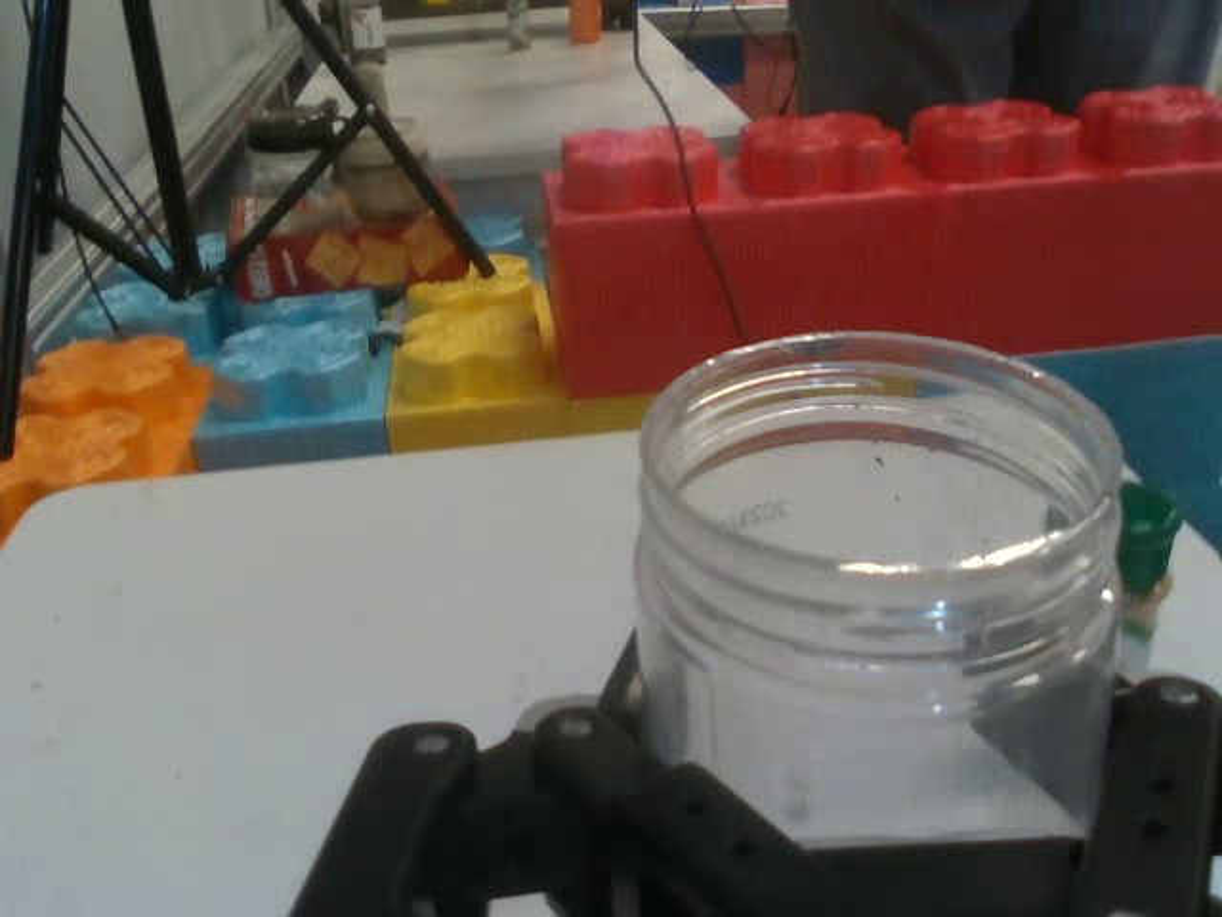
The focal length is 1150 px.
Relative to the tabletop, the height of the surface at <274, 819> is 0cm.
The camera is 31cm above the tabletop.
